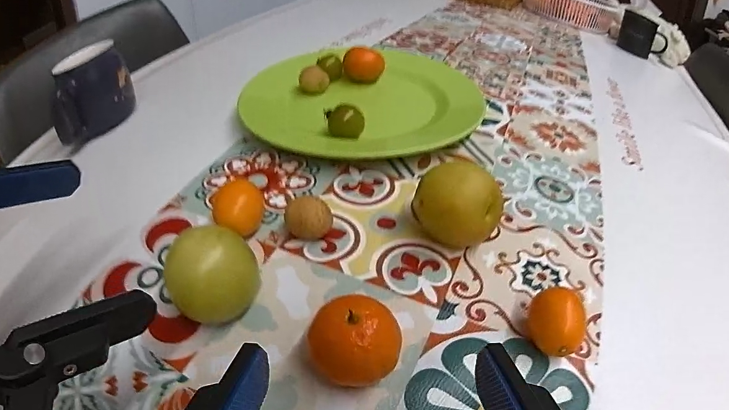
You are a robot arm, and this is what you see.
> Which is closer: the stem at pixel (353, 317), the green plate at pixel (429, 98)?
The stem, it seems.
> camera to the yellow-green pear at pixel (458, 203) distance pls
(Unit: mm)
The camera is 193 millimetres from the yellow-green pear at pixel (458, 203).
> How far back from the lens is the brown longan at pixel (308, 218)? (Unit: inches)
It's 8.2 inches away.
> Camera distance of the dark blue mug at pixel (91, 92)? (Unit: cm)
28.0 centimetres, roughly.
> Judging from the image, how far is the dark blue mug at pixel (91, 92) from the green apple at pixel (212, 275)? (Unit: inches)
Roughly 11.4 inches.
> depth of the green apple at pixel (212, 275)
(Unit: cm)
Approximately 16.0 centimetres.
